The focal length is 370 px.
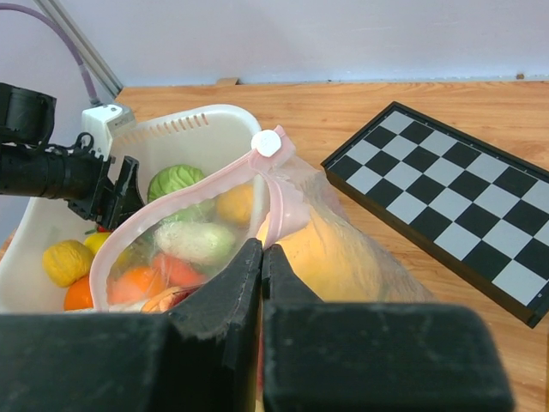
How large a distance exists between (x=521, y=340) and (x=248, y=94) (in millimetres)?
611

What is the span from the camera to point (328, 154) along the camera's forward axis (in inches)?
23.33

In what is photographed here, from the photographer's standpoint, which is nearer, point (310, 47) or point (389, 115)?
point (389, 115)

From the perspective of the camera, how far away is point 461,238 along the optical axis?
41.1 centimetres

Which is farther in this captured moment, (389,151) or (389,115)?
(389,115)

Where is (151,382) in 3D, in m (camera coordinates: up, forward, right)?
(-0.016, 0.034, -0.011)

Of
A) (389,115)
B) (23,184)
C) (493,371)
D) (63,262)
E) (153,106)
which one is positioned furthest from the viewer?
(153,106)

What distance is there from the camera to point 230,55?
2.476 ft

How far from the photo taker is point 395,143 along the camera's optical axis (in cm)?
51.5

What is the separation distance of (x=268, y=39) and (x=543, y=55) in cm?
45.0

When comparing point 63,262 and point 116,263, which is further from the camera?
point 63,262

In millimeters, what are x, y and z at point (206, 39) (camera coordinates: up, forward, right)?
(336, 737, -137)

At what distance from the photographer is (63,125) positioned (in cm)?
84.2

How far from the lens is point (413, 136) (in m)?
0.514

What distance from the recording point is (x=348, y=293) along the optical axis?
159 mm

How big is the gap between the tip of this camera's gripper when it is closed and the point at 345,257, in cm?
3.7

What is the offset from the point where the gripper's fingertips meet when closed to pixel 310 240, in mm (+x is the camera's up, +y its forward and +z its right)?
(3, 3, 19)

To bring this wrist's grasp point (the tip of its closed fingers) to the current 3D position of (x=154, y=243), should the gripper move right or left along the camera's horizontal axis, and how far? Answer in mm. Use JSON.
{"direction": "left", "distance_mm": 70}

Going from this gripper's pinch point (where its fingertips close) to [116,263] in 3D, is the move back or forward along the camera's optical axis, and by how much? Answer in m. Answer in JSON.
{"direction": "forward", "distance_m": 0.080}

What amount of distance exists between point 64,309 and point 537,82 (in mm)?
758

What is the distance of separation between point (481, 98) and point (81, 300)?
0.654 m

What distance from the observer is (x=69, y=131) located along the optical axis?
2.822ft

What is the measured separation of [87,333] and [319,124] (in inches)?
24.99

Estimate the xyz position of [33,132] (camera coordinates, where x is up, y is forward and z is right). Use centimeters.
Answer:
(8.1, 40.4, -26.5)

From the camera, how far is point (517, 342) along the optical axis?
0.370 metres

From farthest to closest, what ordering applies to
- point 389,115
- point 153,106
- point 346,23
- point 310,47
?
point 153,106 > point 310,47 > point 346,23 > point 389,115

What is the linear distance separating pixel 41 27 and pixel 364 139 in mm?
727
